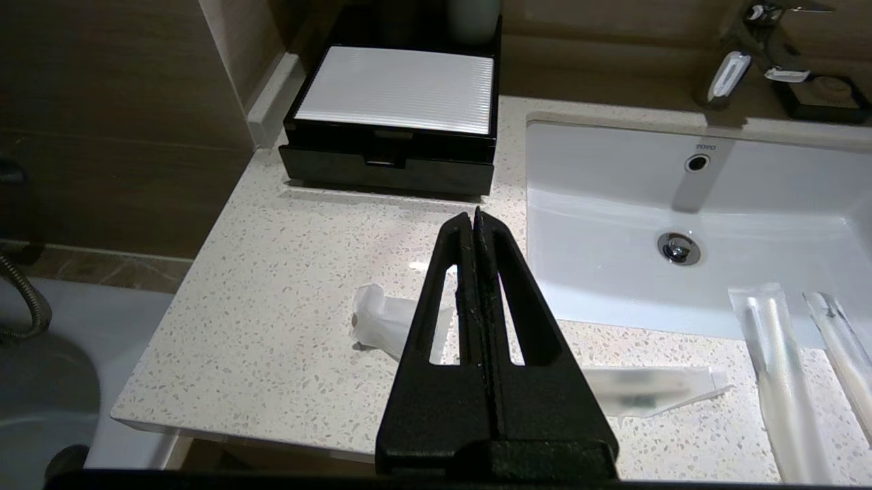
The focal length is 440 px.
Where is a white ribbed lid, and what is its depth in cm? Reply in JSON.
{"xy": [383, 87], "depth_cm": 48.2}
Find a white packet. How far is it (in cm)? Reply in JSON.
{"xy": [383, 312], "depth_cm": 36.0}
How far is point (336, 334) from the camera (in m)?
0.378
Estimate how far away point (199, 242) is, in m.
0.692
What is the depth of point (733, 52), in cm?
52.2
